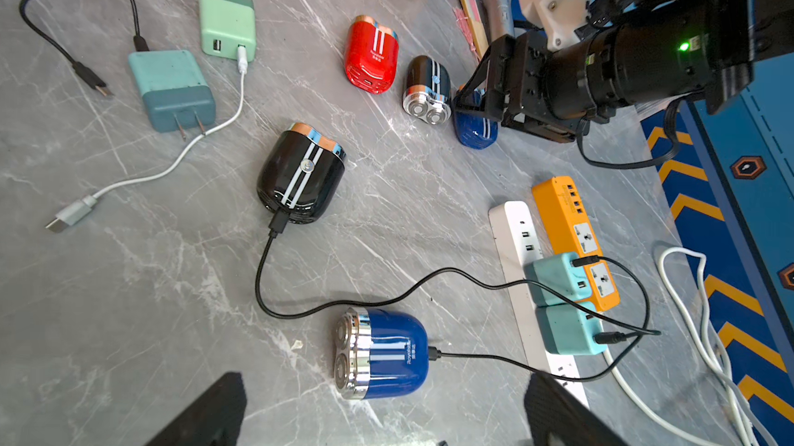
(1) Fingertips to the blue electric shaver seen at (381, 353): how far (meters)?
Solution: Approximately 0.124 meters.
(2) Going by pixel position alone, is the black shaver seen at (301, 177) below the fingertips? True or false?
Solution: False.
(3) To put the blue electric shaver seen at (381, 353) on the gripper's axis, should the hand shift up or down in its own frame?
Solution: It's down.
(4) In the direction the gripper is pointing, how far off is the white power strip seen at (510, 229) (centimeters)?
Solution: Still 22.7 centimeters.
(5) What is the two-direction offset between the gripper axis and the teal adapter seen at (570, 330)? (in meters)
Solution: To line the gripper up with the teal adapter seen at (570, 330) in its own frame, it should move 0.164 meters to the right and 0.124 meters down.
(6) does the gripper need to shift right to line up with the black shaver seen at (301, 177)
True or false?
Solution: False.
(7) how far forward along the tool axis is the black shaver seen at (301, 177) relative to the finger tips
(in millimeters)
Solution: Still 152 millimeters.
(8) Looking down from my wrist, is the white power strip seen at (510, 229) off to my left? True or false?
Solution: False.
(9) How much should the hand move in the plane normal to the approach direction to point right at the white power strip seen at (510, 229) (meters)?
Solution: You'd move 0.132 meters to the right and 0.076 meters down.
